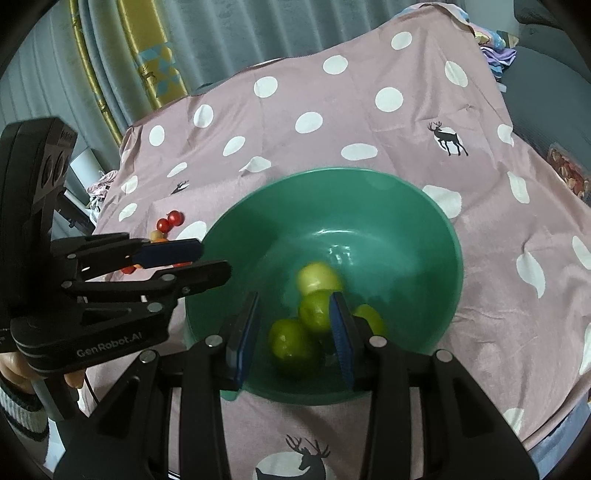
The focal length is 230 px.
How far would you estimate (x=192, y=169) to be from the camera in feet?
1.772

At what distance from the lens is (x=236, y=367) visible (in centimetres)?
6.8

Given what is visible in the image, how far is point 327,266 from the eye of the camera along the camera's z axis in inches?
7.33

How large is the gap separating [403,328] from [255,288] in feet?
0.477

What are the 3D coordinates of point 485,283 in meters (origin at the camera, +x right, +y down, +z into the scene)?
(0.191, 0.043, 0.167)

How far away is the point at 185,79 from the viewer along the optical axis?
2.559 ft

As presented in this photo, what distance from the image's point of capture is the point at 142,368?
0.055 m

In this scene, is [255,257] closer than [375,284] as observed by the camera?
No

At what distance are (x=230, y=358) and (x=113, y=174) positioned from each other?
0.985 metres

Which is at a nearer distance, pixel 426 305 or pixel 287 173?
pixel 426 305

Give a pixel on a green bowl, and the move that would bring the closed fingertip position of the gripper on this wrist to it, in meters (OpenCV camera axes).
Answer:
[424, 229], offset (0.105, -0.046, 0.037)

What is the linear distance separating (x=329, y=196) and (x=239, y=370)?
0.647ft

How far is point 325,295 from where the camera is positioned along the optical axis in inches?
6.34

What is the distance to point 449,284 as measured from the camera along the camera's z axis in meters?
0.117

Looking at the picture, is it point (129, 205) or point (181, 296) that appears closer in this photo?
point (181, 296)

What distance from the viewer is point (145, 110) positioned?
0.824m

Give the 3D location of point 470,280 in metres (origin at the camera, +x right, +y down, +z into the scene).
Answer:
(0.173, 0.039, 0.175)

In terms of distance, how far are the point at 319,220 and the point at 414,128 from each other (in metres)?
0.327
